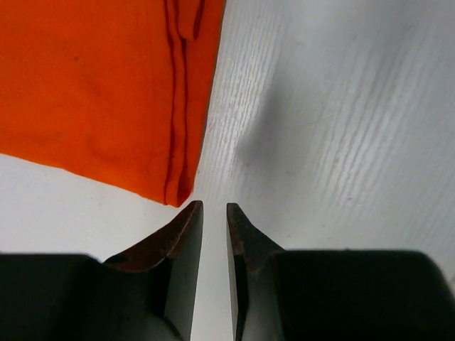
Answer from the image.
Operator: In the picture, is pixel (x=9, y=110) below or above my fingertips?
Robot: Pixel (x=9, y=110) appears above the fingertips in the picture.
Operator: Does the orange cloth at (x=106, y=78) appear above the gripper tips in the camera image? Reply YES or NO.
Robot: YES.
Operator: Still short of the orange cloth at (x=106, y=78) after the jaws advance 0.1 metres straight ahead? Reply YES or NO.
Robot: NO
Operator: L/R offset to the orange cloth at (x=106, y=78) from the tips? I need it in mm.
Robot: The side offset from the fingertips to the orange cloth at (x=106, y=78) works out to 71 millimetres left.
